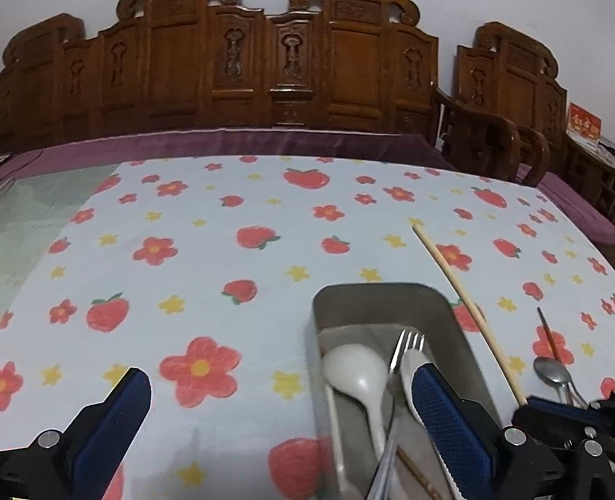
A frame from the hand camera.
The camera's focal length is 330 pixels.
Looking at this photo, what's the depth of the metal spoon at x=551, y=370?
~25.8 centimetres

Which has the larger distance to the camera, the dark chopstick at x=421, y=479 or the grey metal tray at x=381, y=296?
The grey metal tray

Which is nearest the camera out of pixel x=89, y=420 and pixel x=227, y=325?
Pixel x=89, y=420

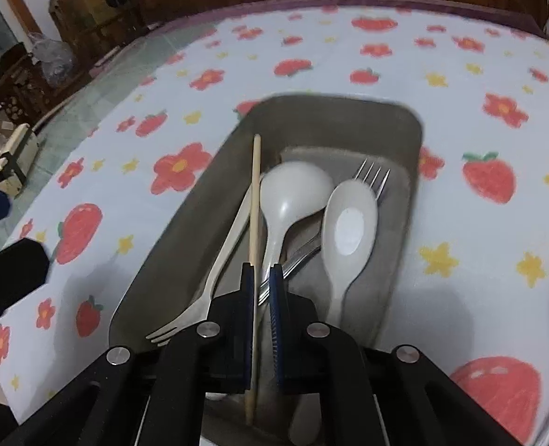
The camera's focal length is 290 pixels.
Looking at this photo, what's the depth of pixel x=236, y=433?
~12.4 centimetres

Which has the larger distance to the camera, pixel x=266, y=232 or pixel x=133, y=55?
Pixel x=133, y=55

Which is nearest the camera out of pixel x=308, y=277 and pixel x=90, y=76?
Pixel x=308, y=277

